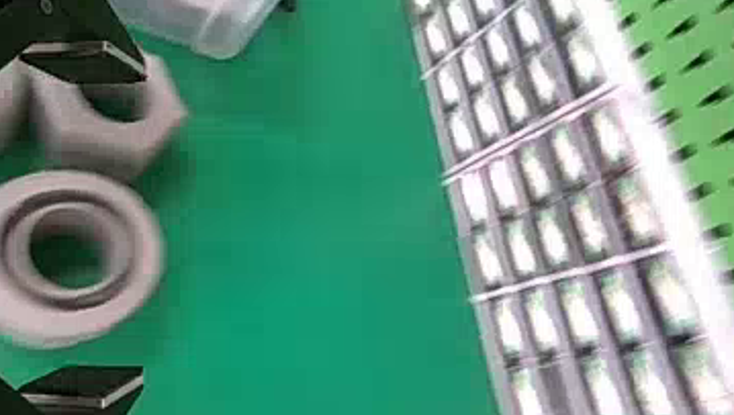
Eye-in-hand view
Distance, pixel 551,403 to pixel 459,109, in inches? ~14.9 inches
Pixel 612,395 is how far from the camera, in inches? ~16.7 inches
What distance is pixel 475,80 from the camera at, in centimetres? ~59.5 centimetres
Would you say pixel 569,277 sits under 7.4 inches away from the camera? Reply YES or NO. NO
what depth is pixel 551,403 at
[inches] ~18.4 inches
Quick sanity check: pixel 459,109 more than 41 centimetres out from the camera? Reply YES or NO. YES
